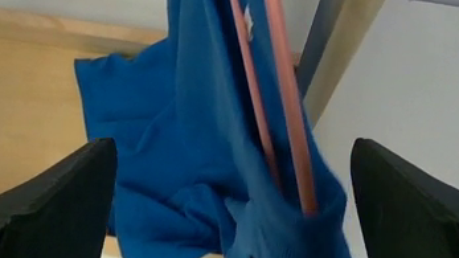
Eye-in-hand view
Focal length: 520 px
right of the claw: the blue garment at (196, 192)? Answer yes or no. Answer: no
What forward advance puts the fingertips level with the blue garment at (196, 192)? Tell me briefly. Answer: Close to 16.9 centimetres.
